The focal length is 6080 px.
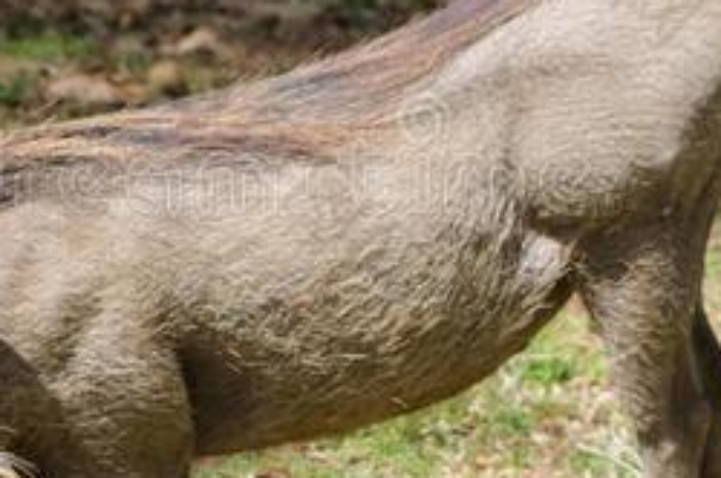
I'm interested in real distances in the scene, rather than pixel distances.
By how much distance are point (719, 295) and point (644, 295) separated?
127 inches

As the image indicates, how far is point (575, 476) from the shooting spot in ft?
33.5

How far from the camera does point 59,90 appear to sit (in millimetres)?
13155

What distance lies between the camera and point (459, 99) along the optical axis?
8.58 metres

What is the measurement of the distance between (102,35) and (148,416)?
566 centimetres

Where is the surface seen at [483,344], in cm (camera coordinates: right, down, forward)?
(17, 15, 861)

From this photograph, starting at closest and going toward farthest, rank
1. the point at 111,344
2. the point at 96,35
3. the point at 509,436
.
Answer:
the point at 111,344, the point at 509,436, the point at 96,35

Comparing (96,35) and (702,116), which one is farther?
(96,35)

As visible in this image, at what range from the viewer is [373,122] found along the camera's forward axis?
28.3 feet

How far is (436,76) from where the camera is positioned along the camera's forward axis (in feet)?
28.5

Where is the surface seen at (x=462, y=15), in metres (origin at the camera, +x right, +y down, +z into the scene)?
(0.15, -0.33, 8.87)

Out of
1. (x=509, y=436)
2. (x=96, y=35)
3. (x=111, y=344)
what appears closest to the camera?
(x=111, y=344)

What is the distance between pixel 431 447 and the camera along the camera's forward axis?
1039cm

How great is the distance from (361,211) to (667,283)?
439 mm

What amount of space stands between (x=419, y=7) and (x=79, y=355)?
20.4ft

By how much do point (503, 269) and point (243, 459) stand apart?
1901 millimetres

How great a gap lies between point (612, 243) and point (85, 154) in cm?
75

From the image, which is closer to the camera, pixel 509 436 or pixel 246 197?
pixel 246 197

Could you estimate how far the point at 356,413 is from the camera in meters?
8.67

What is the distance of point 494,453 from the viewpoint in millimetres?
10408

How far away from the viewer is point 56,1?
14.3 meters

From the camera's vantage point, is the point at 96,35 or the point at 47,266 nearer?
the point at 47,266

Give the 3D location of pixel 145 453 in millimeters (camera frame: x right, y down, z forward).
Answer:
(-295, 295, 8354)
